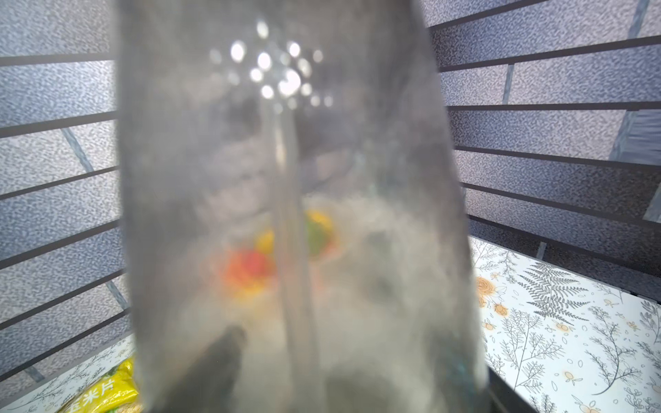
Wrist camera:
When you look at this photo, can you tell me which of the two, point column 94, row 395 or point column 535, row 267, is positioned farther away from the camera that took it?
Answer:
point column 535, row 267
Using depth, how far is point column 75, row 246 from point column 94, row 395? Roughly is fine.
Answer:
approximately 24 cm
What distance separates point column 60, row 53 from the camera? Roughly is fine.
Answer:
approximately 37 cm
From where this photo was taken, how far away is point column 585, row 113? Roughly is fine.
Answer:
approximately 41 cm
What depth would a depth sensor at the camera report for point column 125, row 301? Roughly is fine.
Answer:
approximately 50 cm
